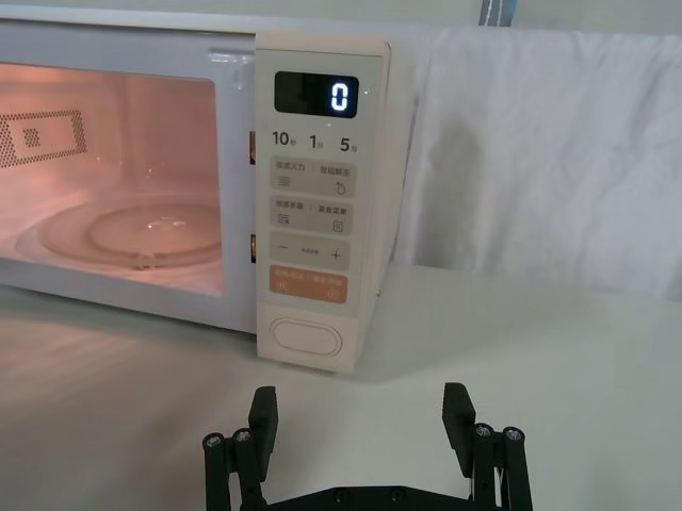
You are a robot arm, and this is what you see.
**Question:** will need to grip the black display, how wide is it
**Answer:** The breadth of the black display is about 24 mm.

**Question:** Kindly provide the distance between the black display at pixel x=318, y=95 and the wide cream button at pixel x=307, y=339.
**Answer:** Taking depth into account, the black display and the wide cream button are 177 mm apart.

**Question:** What does the black display measure lengthwise?
**Answer:** Measured end to end, the black display is approximately 51 mm.

**Question:** Work out how long the wide cream button is.
**Answer:** The length of the wide cream button is about 58 mm.

**Question:** Identify whichever of the orange key and the black display lies farther from the camera.
**Answer:** In this photo, of the orange key and the black display, the more distant one is the orange key.

**Question:** How long is it, the orange key?
**Answer:** At its longest, the orange key measures roughly 58 mm.

